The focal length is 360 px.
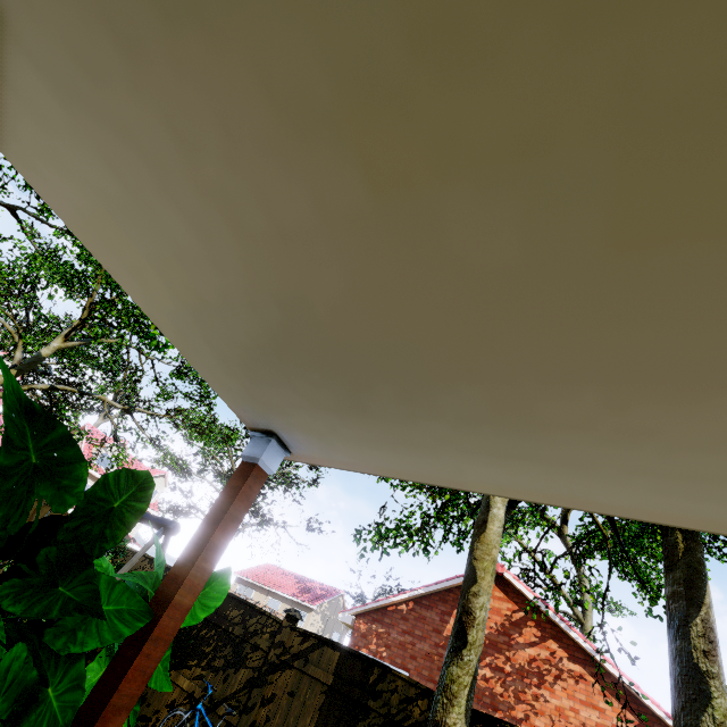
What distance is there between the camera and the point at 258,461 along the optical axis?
208 centimetres

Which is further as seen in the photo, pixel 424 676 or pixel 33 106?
pixel 424 676

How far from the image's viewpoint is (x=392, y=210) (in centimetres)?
91

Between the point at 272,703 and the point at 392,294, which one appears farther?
the point at 272,703

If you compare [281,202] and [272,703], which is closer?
[281,202]

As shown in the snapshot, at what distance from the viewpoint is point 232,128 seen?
0.91m

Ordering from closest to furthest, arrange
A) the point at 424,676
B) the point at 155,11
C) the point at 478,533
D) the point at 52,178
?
the point at 155,11
the point at 52,178
the point at 478,533
the point at 424,676

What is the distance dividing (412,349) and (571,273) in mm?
523

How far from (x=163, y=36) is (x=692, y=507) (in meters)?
2.09

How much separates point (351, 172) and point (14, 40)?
98 centimetres

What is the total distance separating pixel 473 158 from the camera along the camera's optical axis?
77 centimetres

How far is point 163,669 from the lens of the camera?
1.88 metres

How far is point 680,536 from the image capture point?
320 inches

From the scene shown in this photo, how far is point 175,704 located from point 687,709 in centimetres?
923

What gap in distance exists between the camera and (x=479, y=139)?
738mm

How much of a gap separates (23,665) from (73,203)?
1.51 m

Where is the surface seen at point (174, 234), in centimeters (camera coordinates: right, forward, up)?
(-66, 126, 45)

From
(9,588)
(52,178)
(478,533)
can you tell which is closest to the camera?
(9,588)

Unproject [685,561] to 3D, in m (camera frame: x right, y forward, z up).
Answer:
(6.93, 7.82, -4.26)

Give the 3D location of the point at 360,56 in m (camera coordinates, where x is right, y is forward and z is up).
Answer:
(-0.01, 0.71, 0.60)

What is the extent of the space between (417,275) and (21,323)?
71.3m

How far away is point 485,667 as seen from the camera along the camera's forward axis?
11.8 meters

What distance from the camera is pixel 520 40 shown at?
24.3 inches
